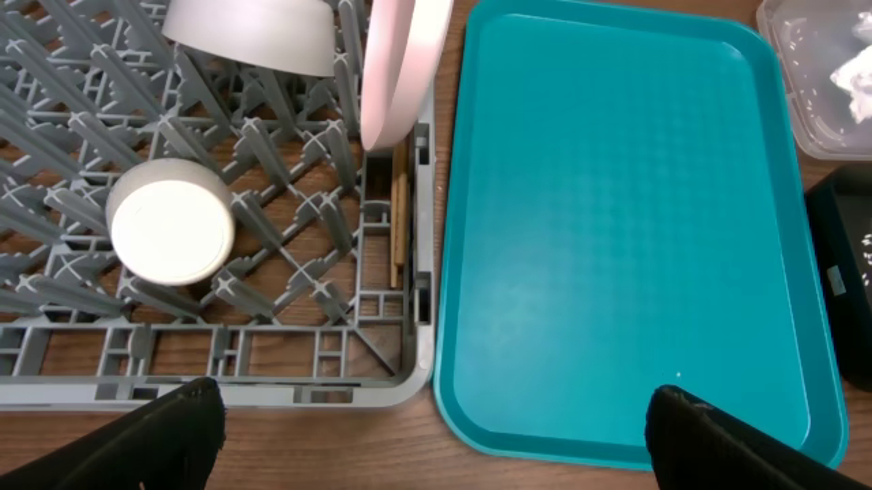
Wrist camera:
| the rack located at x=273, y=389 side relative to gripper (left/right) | left |
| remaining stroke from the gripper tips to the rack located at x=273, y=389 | 93 millimetres |
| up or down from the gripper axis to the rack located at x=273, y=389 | down |
